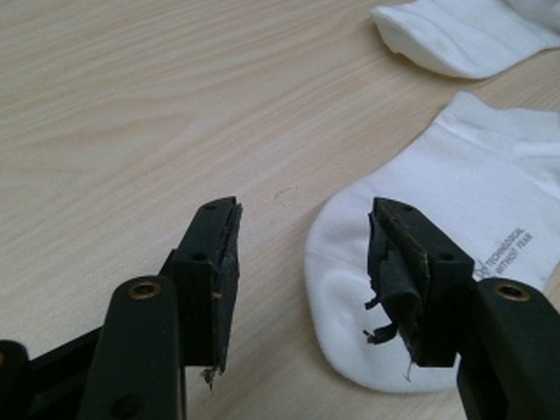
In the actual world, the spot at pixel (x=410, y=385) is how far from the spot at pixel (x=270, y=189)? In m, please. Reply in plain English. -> In the real scene, the spot at pixel (x=410, y=385) and the spot at pixel (x=270, y=189) are separated by 0.091 meters, point to point.
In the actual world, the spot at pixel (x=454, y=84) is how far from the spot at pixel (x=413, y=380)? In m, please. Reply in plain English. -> In the real scene, the spot at pixel (x=454, y=84) and the spot at pixel (x=413, y=380) are separated by 0.174 meters, point to point.
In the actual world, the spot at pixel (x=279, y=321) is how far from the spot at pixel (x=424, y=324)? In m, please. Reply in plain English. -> In the real scene, the spot at pixel (x=279, y=321) and the spot at pixel (x=424, y=324) are separated by 0.067 meters, point to point.
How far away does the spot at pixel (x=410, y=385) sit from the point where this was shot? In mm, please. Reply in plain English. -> The z-distance from the camera to the spot at pixel (x=410, y=385) is 127 millimeters.
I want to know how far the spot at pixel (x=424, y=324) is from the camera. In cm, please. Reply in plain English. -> The spot at pixel (x=424, y=324) lies at roughly 7.4 centimeters from the camera.
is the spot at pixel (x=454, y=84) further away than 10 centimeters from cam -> yep
